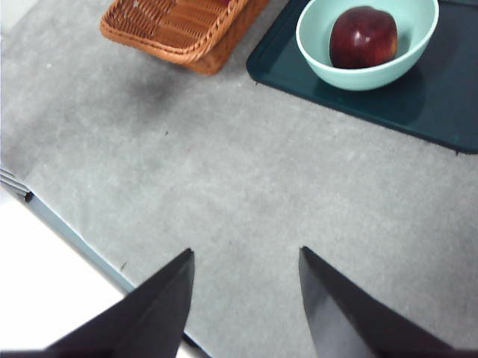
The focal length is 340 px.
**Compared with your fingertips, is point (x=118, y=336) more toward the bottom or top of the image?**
Bottom.

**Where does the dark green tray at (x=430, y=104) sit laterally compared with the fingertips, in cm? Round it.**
17 centimeters right.

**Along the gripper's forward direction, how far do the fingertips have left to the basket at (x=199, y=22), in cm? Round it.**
40 centimeters.

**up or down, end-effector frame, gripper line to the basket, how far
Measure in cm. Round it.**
10 centimeters up.

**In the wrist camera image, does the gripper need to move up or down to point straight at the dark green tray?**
Up.

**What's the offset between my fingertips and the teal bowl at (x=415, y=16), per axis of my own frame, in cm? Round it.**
16 centimeters right; 10 centimeters up; 24 centimeters forward.

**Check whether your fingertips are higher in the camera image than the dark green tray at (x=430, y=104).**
No.

